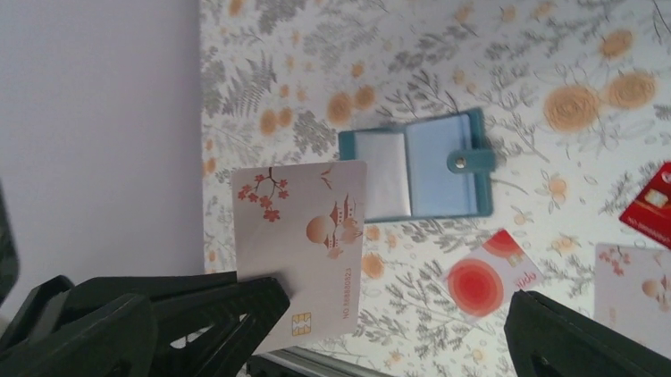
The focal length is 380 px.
Suppose you tipped the photo onto its side so its top edge faced right. Which of the red card at (663, 214) or the pale card at (641, 299) would sit nearer the right edge?
Answer:
the red card
On which side of the pale card at (641, 299), left or right as the camera sees it, should a brace go so it doesn't tip when the gripper pulls it sideways?
Answer:
left
With x growing to the right, is centre_x minus the pale card at (641, 299)'s x greater than zero?
Answer:
no
